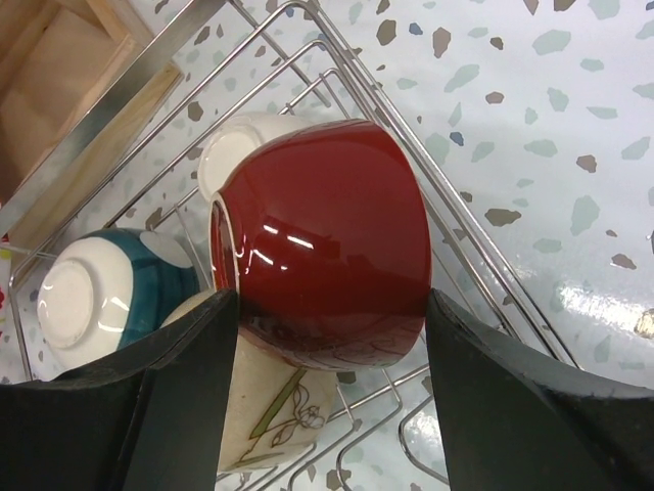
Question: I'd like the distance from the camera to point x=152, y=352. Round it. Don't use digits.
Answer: Nine centimetres.

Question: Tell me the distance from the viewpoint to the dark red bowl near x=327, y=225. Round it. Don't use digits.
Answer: Fourteen centimetres.

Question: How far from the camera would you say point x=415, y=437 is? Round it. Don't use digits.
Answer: Twenty-four centimetres.

